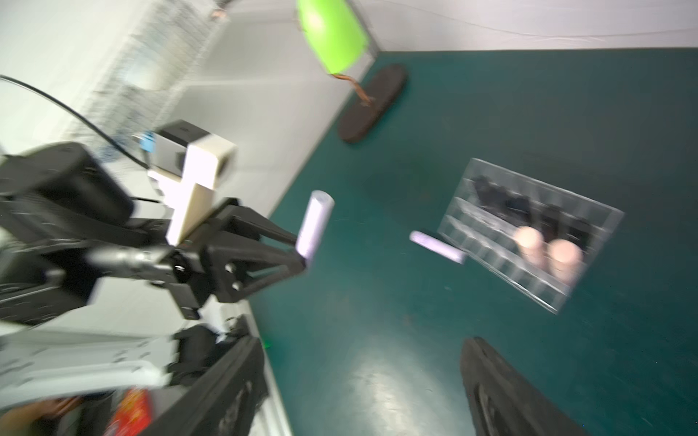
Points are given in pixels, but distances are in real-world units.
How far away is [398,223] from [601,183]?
0.270 m

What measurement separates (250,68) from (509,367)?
27.10 inches

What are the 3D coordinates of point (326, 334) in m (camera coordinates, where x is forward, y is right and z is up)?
(0.432, -0.052, -0.201)

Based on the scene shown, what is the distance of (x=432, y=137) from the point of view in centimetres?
47.8

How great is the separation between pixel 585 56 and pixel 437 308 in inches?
16.41

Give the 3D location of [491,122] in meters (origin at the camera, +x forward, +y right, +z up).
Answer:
(0.416, 0.229, 0.142)

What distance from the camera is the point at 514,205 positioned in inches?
9.94

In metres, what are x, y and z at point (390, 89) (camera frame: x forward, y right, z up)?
(0.584, 0.082, 0.274)

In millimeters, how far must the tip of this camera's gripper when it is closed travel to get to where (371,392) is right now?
316

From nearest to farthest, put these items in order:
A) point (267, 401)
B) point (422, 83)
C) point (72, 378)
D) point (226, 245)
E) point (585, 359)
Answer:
point (226, 245), point (585, 359), point (72, 378), point (267, 401), point (422, 83)

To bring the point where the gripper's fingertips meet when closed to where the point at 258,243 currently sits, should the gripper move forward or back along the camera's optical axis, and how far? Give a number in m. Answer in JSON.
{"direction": "forward", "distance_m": 0.114}

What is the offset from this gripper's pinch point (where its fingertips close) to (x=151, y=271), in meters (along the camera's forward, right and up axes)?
(0.106, -0.170, 0.006)

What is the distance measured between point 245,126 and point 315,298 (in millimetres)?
439

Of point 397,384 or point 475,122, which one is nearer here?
point 397,384

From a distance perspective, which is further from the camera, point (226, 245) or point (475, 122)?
point (475, 122)

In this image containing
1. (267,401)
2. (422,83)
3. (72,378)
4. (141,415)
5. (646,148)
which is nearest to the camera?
(646,148)

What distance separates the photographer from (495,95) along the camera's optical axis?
17.04 inches

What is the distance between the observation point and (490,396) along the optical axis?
0.249 feet

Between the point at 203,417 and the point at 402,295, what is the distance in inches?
13.60

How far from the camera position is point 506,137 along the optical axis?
38.8 cm

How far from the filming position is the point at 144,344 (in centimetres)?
38.2

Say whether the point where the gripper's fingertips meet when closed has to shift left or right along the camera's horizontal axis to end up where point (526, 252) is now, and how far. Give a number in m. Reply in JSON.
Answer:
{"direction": "right", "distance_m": 0.164}

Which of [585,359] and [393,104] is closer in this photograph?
[585,359]

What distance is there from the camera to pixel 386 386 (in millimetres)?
340

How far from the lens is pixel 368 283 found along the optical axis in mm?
426

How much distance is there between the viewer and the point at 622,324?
23.9 cm

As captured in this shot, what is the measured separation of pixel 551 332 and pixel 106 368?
581 millimetres
